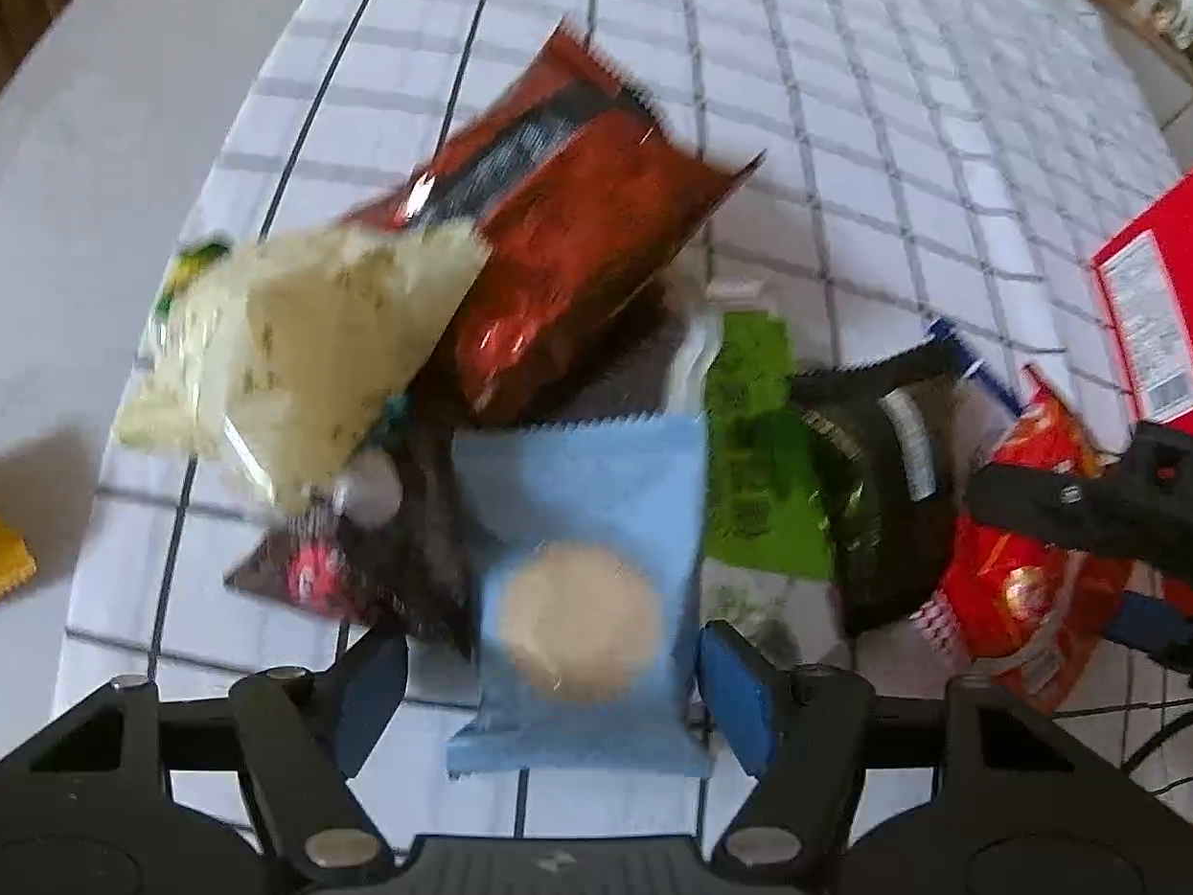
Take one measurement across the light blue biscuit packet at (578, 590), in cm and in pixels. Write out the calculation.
Physical size: about 8.0 cm
Opposite edges: (578, 424), (578, 768)
Size in the image = 768 - 424 = 344 px
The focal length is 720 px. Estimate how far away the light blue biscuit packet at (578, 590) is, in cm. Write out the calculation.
Distance = focal length * physical size / size in the image = 720 * 8.0 / 344 = 16.7 cm
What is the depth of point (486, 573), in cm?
16.1
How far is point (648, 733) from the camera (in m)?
0.149
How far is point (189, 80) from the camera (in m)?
0.216
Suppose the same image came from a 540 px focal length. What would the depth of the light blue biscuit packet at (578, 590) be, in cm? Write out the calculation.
Distance = focal length * physical size / size in the image = 540 * 8.0 / 344 = 12.6 cm
